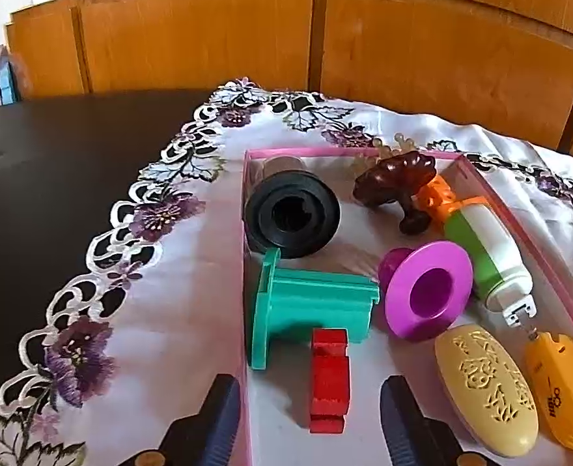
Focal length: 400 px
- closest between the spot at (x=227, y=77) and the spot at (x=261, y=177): the spot at (x=261, y=177)
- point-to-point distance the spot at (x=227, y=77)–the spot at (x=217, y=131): 18.7 cm
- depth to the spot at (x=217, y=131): 41.7 cm
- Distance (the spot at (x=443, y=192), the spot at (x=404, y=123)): 18.2 cm
